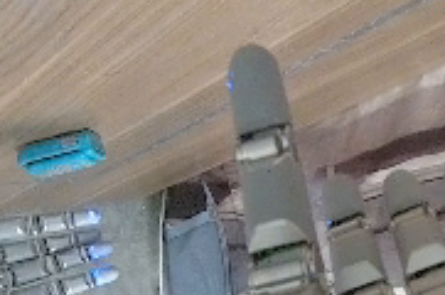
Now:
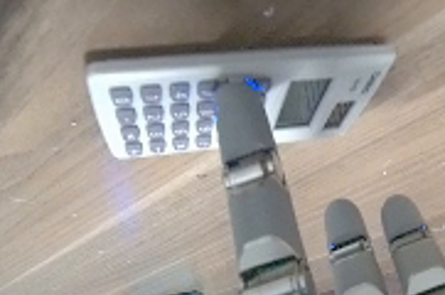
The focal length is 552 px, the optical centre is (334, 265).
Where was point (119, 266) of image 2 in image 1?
out of view
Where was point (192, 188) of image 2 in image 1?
out of view
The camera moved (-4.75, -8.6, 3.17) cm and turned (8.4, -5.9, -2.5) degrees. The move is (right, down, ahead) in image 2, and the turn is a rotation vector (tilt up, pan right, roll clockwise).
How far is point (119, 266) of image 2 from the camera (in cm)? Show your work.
In image 1: out of view, so can't triangulate
Depth ≈ 40.7 cm
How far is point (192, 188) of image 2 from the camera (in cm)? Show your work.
In image 1: out of view, so can't triangulate
Depth ≈ 26.3 cm
